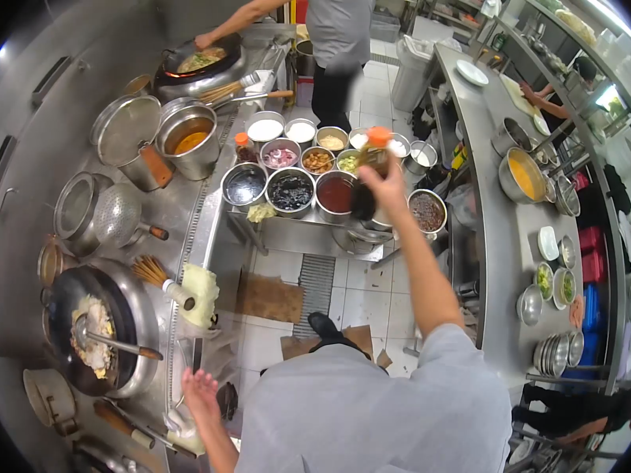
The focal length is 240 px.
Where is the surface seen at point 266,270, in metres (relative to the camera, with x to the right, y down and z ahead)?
(-0.323, 0.224, 1.550)

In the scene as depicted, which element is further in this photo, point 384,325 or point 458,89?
point 384,325

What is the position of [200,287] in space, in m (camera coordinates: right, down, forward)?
(-0.365, 0.159, 0.694)

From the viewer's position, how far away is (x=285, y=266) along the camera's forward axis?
1588mm

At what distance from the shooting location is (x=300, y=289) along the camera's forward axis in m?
1.537

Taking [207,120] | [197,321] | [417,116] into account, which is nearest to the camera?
[197,321]

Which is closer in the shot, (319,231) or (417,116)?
(319,231)

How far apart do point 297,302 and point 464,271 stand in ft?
3.313

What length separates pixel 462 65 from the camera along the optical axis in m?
1.030

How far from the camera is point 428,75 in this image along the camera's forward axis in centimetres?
152.2

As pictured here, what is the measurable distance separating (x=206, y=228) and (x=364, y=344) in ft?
4.003

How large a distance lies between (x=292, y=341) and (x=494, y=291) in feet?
3.839

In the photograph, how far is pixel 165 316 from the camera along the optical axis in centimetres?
71.3

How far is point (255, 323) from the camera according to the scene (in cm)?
144.3

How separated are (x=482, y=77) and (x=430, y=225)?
122.8 centimetres

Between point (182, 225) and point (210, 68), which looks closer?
point (182, 225)

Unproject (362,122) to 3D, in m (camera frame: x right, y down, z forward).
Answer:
(0.437, -1.072, 2.056)

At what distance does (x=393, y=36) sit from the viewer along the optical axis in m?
2.647

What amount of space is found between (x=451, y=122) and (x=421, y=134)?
412mm

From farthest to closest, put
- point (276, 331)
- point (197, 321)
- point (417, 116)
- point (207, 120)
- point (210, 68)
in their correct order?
point (417, 116) → point (276, 331) → point (210, 68) → point (207, 120) → point (197, 321)

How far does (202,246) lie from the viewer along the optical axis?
73.6cm

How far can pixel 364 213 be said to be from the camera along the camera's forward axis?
1.640ft

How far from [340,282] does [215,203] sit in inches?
40.38
